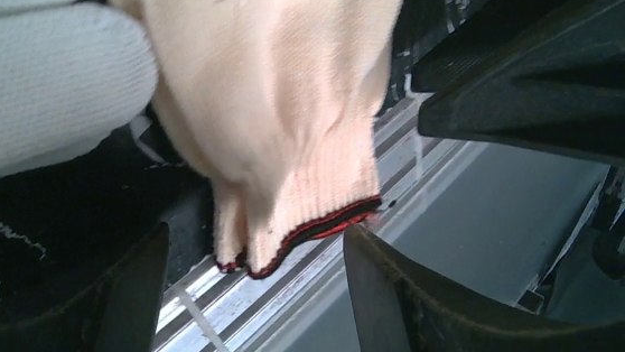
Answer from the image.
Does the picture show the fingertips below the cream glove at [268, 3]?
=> Yes.
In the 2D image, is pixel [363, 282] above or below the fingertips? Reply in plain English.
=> Pixel [363, 282] appears below the fingertips in the 2D image.
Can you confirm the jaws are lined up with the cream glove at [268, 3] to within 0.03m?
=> No
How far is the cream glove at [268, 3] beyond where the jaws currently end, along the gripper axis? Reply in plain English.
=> The gripper's remaining advance to be level with the cream glove at [268, 3] is 4.0cm.
